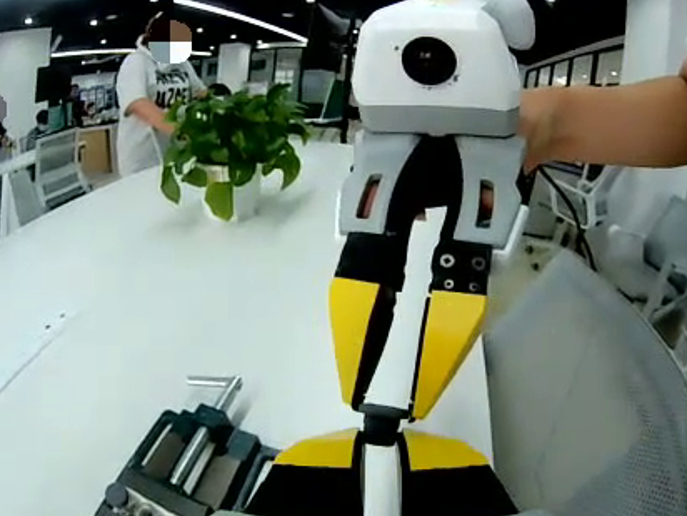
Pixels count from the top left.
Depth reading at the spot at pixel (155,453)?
about 23.9 cm

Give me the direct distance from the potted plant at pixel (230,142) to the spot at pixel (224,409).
about 56.4 cm

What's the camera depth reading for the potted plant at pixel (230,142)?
about 68.4 cm

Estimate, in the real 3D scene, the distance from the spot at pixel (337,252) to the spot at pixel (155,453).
about 48.6 cm

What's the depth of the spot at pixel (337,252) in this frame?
about 66.6 cm

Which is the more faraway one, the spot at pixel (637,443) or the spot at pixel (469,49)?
the spot at pixel (637,443)

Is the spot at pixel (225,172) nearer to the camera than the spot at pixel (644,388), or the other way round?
the spot at pixel (644,388)

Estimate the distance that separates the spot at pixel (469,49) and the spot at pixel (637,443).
about 29.3 cm

